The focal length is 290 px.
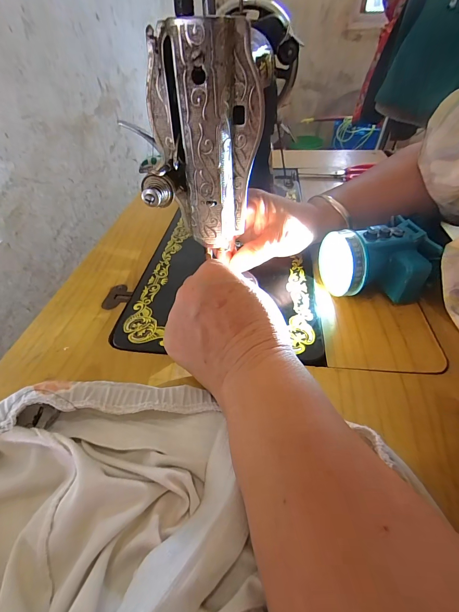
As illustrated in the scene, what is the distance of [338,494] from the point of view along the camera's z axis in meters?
0.106

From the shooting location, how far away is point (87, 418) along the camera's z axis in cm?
19.1

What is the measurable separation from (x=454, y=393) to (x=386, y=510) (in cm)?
14.4

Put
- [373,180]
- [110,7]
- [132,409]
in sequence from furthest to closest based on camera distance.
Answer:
[110,7] → [373,180] → [132,409]

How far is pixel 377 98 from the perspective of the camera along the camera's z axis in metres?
0.870

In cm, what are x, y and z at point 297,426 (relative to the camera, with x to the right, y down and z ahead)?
(3.0, 5.4, 13.0)

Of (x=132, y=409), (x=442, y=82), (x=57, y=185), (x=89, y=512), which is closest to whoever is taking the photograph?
(x=89, y=512)

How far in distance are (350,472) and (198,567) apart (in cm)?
8.0

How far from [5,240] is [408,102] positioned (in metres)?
0.990

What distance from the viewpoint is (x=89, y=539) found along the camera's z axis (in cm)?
13.7

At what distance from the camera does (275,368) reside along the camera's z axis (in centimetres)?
16.0

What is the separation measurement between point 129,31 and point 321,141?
2.110 metres

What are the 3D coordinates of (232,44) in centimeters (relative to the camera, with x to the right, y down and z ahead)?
(0.2, -14.9, 16.6)

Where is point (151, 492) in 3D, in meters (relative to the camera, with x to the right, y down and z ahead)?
(-0.041, 0.097, 0.152)

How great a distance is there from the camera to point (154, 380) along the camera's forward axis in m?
0.217

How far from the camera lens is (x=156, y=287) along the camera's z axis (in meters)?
0.291

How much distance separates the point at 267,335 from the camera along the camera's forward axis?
0.579ft

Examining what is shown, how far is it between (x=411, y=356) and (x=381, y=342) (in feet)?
0.075

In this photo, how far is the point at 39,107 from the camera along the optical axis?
0.452 meters

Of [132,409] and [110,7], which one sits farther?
[110,7]

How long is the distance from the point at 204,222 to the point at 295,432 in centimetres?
16.2

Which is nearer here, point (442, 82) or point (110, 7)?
point (110, 7)

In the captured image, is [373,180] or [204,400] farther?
[373,180]
